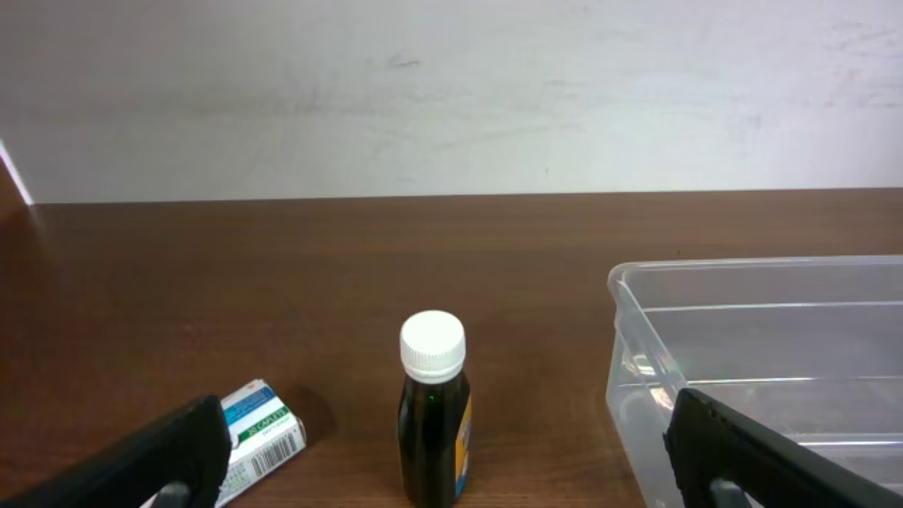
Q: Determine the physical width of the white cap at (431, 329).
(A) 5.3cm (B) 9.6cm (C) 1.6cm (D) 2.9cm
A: (D)
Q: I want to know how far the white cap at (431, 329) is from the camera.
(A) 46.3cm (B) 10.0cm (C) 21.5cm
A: (C)
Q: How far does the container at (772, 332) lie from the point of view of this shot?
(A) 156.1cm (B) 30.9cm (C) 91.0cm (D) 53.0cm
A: (B)
